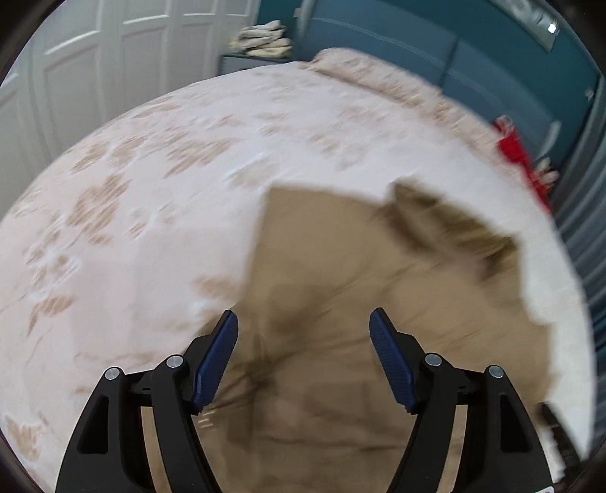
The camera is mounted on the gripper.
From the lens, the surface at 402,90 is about 84.4 cm away.
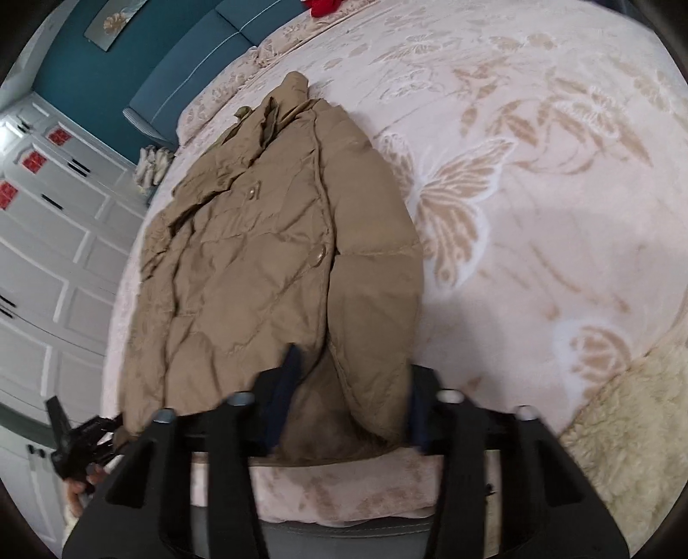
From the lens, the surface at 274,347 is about 13.1 cm away.
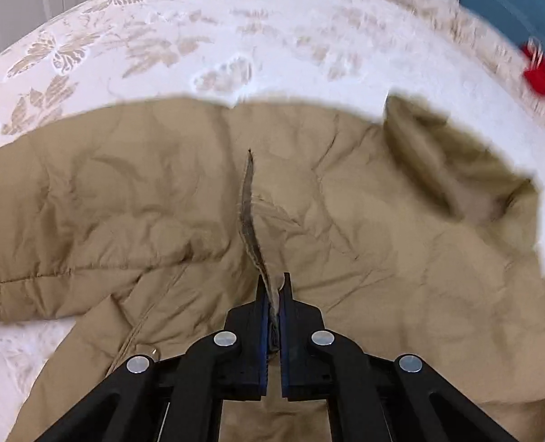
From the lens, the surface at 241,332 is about 8.4 cm away.
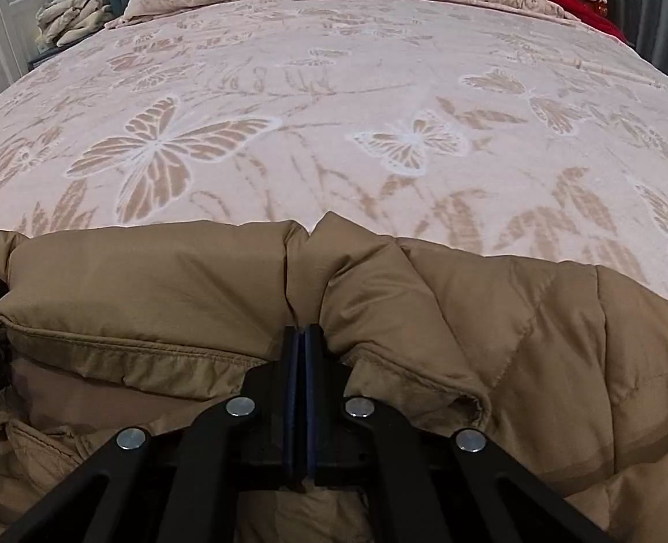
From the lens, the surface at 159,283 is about 10.6 cm away.
